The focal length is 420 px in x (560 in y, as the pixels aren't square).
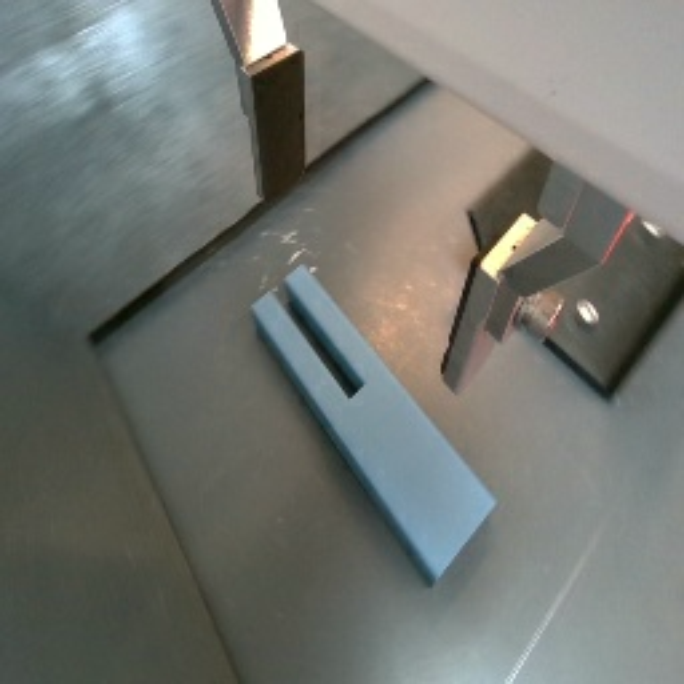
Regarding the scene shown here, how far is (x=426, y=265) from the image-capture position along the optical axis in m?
0.275

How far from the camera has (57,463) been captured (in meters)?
0.186

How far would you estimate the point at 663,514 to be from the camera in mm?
198

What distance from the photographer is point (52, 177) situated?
24.6 centimetres

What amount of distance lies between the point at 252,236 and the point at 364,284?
8.7 centimetres

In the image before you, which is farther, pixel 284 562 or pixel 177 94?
pixel 177 94

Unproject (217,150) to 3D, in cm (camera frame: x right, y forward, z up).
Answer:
(-7.9, 28.4, 9.9)

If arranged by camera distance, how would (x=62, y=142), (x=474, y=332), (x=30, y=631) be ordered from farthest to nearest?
(x=62, y=142), (x=30, y=631), (x=474, y=332)

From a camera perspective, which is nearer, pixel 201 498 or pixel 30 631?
pixel 30 631

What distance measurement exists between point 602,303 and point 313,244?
181mm

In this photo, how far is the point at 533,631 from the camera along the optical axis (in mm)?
180

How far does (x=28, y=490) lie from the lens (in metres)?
0.170

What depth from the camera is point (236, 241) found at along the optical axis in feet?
0.972

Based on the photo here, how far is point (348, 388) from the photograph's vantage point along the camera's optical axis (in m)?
0.237

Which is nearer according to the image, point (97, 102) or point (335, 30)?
point (97, 102)

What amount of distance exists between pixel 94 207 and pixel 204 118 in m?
0.082

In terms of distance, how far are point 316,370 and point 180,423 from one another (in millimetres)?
81

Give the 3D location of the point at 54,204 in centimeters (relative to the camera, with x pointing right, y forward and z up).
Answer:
(-16.6, 24.6, 6.3)

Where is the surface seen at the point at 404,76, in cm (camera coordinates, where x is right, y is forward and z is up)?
(5.9, 34.7, 16.8)

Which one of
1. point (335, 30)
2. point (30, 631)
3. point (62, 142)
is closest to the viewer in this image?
point (30, 631)

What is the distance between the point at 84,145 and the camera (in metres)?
0.252

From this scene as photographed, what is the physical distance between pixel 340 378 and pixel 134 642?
0.444ft

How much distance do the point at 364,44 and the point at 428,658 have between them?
0.319m
